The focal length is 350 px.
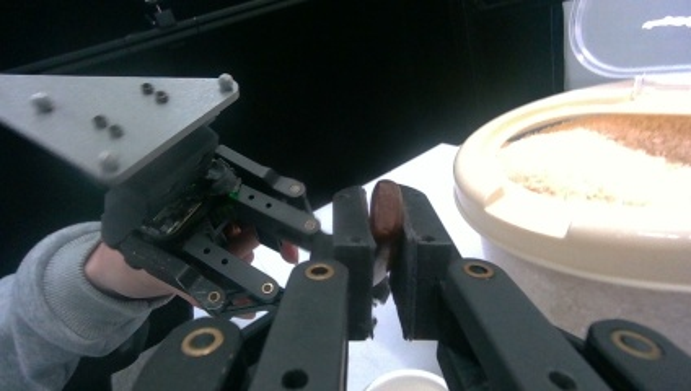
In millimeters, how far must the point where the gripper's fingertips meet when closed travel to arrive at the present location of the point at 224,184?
97

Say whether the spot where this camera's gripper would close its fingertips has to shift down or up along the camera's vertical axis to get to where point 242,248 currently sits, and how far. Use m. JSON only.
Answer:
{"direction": "down", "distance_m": 0.022}

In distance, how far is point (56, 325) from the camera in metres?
0.205

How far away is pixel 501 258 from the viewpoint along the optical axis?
0.672 feet

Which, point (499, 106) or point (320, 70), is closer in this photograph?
point (320, 70)

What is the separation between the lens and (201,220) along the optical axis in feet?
0.574

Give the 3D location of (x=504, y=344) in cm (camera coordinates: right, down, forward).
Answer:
(2.4, 2.2, 5.2)

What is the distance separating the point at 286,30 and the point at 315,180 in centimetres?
50.5

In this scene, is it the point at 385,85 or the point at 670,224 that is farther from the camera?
the point at 385,85

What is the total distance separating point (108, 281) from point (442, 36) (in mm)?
1488

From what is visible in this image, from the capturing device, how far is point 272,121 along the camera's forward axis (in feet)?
3.789

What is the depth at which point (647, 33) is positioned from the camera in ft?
0.767

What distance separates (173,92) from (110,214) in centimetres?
7.5

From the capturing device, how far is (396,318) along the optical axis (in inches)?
13.01

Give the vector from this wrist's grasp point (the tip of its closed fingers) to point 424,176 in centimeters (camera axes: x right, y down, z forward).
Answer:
(12.0, -3.9, 45.6)

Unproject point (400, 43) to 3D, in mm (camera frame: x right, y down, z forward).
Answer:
(209, -571, 1316)

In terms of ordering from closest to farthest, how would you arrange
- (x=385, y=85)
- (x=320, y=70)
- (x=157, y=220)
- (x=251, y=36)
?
1. (x=157, y=220)
2. (x=251, y=36)
3. (x=320, y=70)
4. (x=385, y=85)

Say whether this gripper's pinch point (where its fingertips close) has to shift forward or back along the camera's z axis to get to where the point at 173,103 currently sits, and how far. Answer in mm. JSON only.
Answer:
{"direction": "forward", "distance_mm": 28}

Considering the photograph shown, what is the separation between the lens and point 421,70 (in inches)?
55.06

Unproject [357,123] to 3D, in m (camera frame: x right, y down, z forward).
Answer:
(0.051, -0.271, 1.314)

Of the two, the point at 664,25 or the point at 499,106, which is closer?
the point at 664,25

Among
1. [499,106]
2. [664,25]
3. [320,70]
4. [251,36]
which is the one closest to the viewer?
[664,25]

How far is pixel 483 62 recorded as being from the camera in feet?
4.664

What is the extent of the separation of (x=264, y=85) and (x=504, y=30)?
3.063ft

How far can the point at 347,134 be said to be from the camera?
4.295 feet

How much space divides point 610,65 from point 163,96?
0.950 feet

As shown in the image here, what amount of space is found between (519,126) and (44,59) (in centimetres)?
106.9
